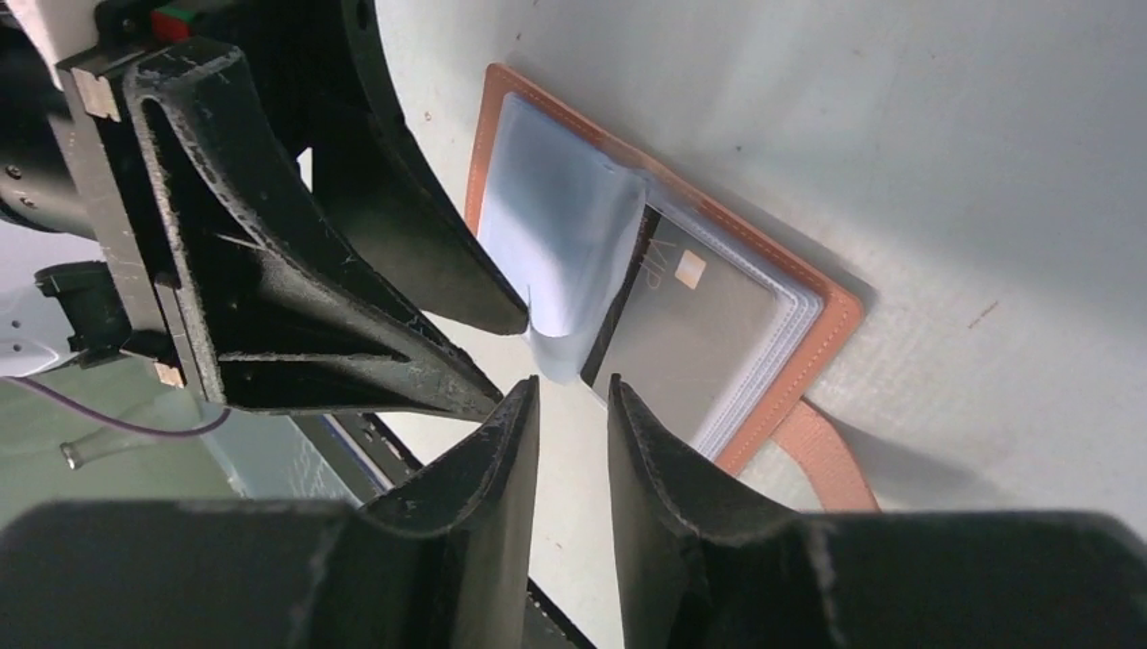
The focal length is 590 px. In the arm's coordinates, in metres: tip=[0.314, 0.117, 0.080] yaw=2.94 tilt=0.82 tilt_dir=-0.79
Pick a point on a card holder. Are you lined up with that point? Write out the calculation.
Card holder: at (825, 307)
Going straight down, the gripper lands at: (698, 312)
Gap right in the picture ≈ 0.037 m
Gap up in the picture ≈ 0.011 m
Picture right, in the arm's axes = (cos(yaw), sin(yaw)) = (cos(2.94), sin(2.94)) = (-0.980, 0.200)
Picture up, in the arm's axes = (-sin(yaw), cos(yaw)) = (-0.200, -0.980)
Move = gap right × picture right + gap up × picture up = 0.037 × (-0.980, 0.200) + 0.011 × (-0.200, -0.980) = (-0.038, -0.003) m
Target = tip + move = (0.314, 0.117) + (-0.038, -0.003) = (0.276, 0.114) m
Length of the move = √((-0.038)² + (-0.003)²) = 0.038 m
Lined up (within 0.02 m)? 0.038 ≥ 0.02, so no
